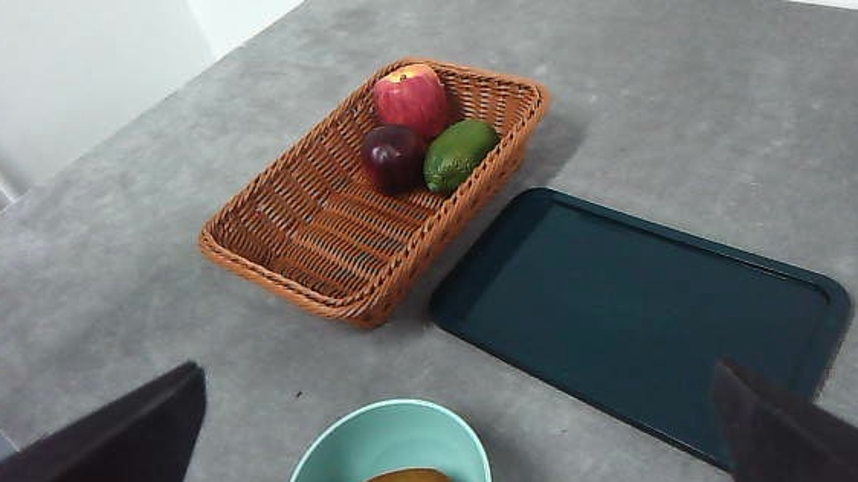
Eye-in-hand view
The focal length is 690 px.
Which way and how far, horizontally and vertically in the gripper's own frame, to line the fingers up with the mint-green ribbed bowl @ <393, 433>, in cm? left: 4 centimeters, down: 21 centimeters
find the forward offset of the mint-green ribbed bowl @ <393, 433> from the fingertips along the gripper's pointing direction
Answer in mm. 253 millimeters
